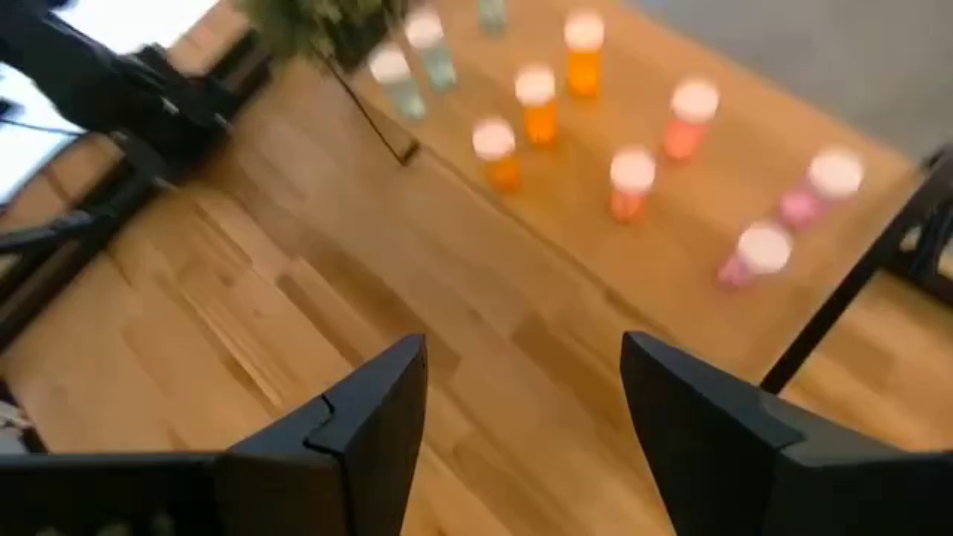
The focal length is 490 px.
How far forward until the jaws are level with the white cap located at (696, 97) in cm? 22.2 cm
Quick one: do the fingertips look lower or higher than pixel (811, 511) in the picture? higher
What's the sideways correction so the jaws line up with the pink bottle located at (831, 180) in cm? 18.3 cm to the right
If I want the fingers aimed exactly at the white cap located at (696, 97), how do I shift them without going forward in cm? 11.9 cm to the right; 5.0 cm up
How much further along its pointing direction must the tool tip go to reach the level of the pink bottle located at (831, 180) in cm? 17.4 cm
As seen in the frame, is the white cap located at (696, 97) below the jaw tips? no
